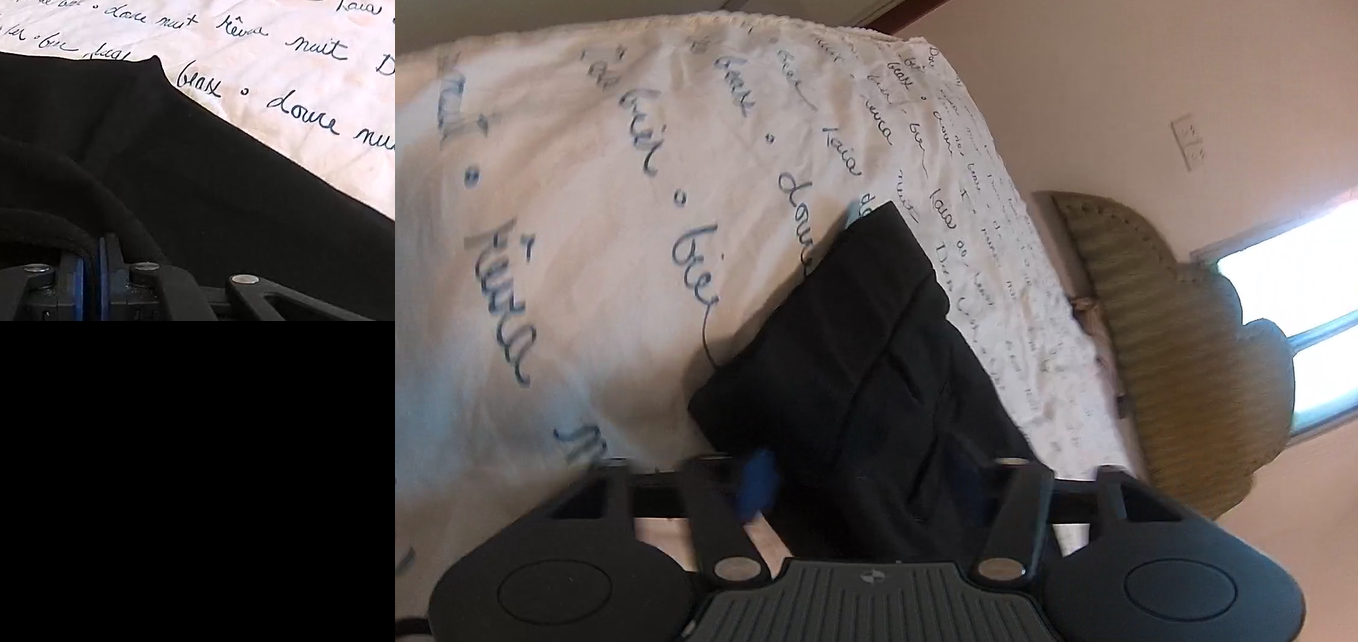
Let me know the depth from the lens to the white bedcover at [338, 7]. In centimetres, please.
32.8
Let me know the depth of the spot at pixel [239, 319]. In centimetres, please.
8.4
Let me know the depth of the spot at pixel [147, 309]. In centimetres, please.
9.2
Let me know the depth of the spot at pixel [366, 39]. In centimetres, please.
29.7
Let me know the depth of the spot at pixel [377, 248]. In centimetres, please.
16.4
